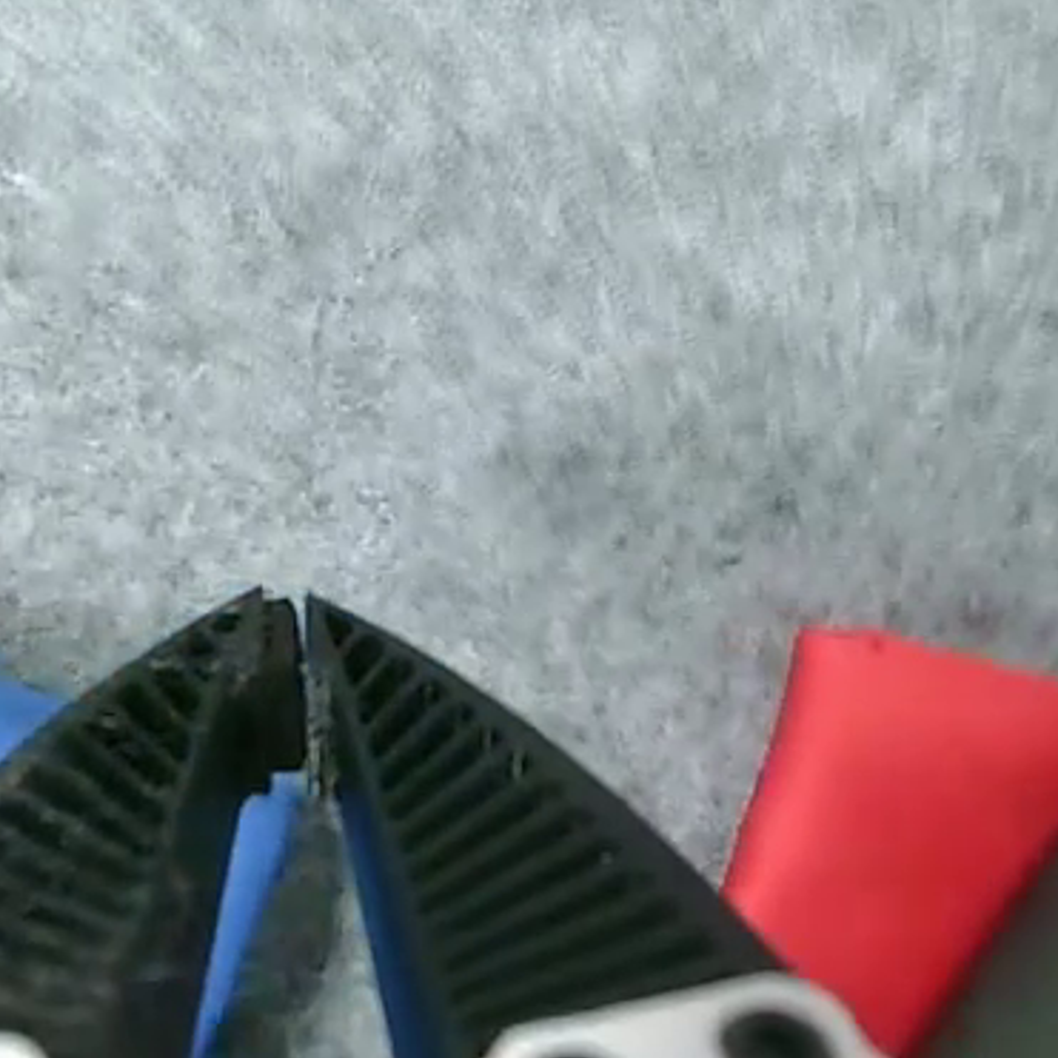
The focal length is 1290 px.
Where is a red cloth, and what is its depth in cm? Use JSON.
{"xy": [928, 777], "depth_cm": 14.9}
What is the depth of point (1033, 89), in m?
0.15
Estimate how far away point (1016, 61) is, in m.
0.15
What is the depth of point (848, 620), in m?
0.16
